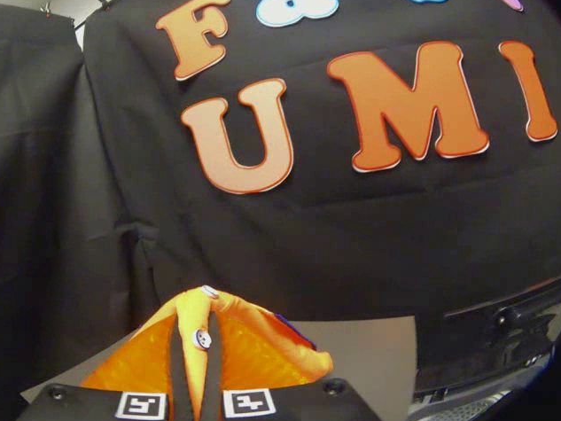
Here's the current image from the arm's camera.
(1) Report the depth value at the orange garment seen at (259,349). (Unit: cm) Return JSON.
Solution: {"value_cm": 10.2}
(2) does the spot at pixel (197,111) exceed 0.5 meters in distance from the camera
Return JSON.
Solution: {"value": true}
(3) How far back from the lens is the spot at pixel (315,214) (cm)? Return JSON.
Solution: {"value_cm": 79.7}
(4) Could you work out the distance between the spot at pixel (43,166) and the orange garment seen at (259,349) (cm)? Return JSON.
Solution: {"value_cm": 84.5}
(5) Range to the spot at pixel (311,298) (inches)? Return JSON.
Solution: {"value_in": 35.0}
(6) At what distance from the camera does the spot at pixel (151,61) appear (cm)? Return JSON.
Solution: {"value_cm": 80.1}
